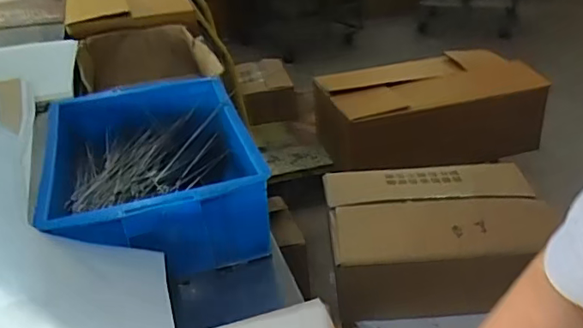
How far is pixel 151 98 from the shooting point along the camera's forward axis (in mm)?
1011

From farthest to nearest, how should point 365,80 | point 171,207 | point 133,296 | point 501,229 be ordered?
point 365,80
point 501,229
point 171,207
point 133,296

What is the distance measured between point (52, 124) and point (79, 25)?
531 millimetres

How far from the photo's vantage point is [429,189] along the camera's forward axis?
98.7 centimetres

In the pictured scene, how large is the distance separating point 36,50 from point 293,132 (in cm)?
138.2

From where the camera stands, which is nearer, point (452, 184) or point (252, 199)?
point (252, 199)

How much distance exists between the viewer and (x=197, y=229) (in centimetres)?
73.3

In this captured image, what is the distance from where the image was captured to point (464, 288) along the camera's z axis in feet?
3.136

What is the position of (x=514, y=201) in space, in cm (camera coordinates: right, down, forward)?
(39.7, 6.7, 93.6)

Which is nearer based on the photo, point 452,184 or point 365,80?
point 452,184

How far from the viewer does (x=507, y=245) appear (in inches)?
33.86

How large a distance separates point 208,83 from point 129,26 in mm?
505

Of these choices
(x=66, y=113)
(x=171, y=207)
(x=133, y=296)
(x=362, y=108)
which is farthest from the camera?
(x=362, y=108)

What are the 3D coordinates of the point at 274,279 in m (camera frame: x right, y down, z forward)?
(-0.024, 0.173, 0.795)

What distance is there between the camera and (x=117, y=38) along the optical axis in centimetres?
141.3

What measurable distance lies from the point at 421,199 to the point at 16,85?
0.767 metres

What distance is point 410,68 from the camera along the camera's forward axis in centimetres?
153.6

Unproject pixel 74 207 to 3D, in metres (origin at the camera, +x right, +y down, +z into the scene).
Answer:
(-0.309, 0.064, 0.787)

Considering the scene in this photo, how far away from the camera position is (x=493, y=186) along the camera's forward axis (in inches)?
38.20

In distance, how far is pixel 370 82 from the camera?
1.542 m

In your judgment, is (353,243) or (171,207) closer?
(171,207)

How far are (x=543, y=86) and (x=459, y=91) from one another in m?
0.241

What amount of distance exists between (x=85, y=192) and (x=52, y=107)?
0.829 ft
